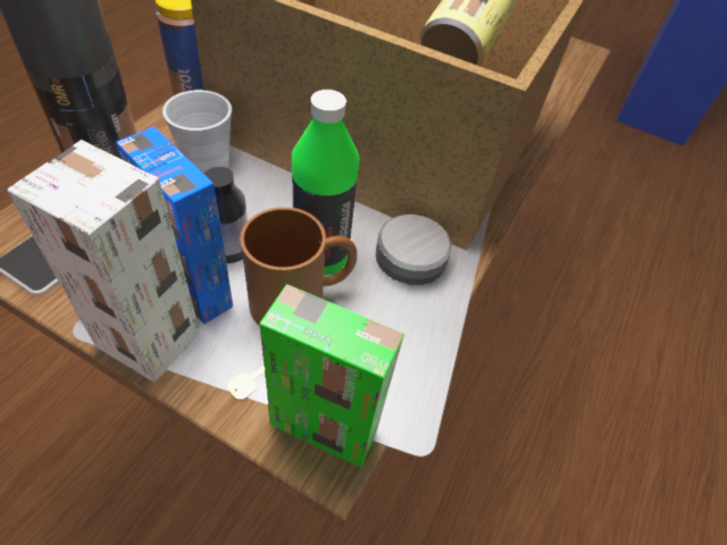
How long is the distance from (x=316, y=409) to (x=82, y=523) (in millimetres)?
951

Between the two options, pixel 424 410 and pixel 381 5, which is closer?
pixel 424 410

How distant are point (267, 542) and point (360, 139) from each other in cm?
88.6

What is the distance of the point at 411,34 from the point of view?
77.4 centimetres

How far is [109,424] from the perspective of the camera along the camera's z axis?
124.1 centimetres

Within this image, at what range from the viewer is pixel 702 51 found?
1.879m

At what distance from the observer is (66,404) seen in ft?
4.131

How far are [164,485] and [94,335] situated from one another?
2.597 ft

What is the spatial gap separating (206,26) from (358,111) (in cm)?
20.2

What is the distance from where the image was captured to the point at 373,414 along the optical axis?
0.398m

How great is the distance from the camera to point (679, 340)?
1.537 metres

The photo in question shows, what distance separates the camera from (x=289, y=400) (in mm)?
442

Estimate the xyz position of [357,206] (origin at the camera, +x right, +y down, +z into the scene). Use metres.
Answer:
(-0.008, -0.084, 0.690)

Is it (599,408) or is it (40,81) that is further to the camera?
(599,408)

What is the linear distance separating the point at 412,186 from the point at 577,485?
3.149 feet

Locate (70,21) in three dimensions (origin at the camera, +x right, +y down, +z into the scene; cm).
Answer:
(-27.4, -23.6, 51.1)

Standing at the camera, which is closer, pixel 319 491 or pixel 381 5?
pixel 319 491

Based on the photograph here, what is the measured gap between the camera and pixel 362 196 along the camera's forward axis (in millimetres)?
683

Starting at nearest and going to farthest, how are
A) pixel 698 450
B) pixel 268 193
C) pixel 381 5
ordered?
pixel 268 193
pixel 381 5
pixel 698 450

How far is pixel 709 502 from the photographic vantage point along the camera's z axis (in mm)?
1255

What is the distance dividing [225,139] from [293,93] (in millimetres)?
105

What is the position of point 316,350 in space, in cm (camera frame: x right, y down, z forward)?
(-3.1, 5.2, 36.3)

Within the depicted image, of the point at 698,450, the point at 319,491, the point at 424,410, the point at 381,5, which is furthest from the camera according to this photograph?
the point at 698,450
